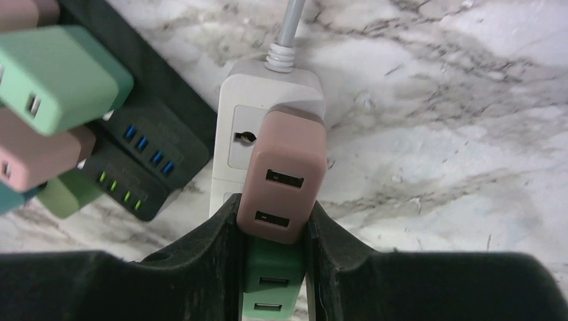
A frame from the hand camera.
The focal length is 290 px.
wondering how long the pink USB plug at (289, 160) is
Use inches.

Around 2.1 inches long.

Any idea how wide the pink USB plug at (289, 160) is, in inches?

1.0 inches or so.

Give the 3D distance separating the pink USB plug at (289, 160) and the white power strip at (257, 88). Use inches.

About 1.7 inches, straight-line.

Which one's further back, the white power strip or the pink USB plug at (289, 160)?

the white power strip

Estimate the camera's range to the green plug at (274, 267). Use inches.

Maybe 4.5 inches.

